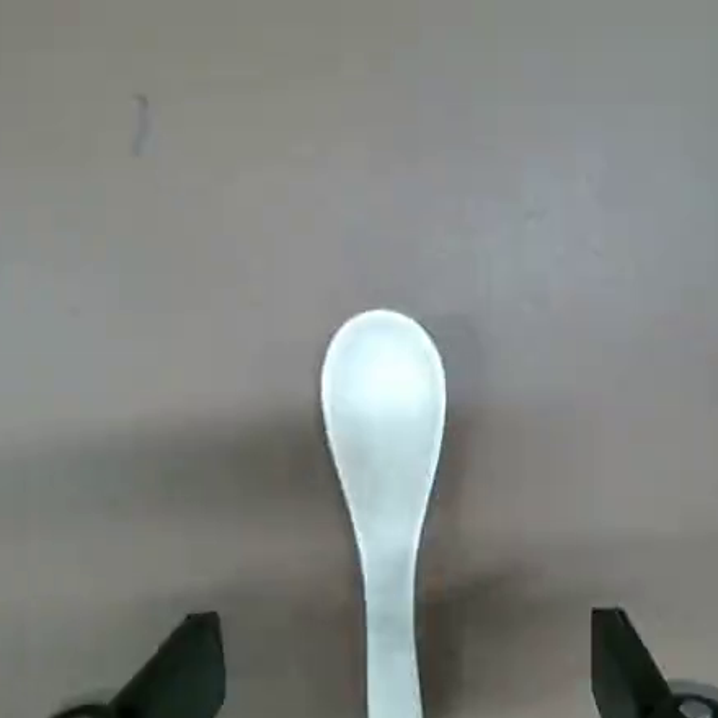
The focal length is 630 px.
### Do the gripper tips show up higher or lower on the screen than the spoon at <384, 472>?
lower

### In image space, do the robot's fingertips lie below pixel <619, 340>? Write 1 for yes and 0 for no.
1

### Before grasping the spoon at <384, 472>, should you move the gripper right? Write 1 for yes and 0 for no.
0

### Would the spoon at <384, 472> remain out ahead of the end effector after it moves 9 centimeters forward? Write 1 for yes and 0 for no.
0

